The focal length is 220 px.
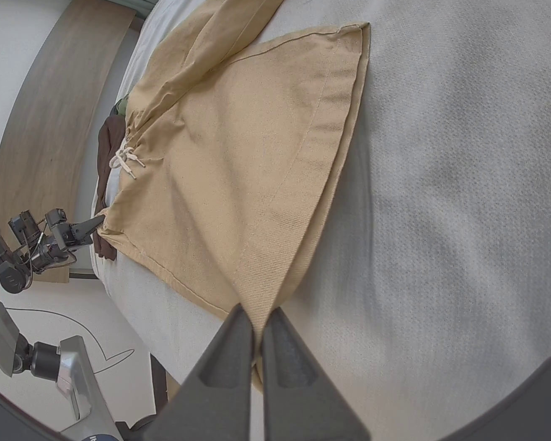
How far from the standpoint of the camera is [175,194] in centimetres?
24.4

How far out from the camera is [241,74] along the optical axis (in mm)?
187

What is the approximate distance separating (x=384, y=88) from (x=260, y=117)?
0.10 meters

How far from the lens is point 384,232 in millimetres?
115

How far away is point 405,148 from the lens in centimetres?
10.8

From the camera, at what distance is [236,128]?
179mm

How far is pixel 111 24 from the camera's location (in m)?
0.68

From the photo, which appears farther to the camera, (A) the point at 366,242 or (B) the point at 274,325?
(A) the point at 366,242

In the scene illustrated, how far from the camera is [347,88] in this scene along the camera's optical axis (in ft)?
0.38

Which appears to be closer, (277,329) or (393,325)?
(277,329)

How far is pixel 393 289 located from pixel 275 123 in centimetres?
13.7

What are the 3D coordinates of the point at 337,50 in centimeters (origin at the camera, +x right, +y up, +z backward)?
(4.7, 11.8, -12.4)

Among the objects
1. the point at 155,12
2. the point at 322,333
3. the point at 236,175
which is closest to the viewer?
the point at 322,333

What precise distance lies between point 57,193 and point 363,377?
111.4 centimetres

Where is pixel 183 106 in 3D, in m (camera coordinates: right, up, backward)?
(-0.123, 0.151, -0.250)

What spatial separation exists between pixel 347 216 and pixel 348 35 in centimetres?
13.1

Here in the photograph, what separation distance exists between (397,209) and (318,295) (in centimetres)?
7.1

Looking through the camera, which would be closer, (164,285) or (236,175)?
(236,175)

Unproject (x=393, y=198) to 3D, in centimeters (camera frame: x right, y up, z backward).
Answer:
(6.5, 1.1, -11.2)

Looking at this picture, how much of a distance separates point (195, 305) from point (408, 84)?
0.27 meters

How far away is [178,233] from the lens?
237 millimetres

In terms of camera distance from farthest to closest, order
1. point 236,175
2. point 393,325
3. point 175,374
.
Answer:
point 175,374 > point 236,175 > point 393,325

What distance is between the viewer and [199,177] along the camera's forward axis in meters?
0.21
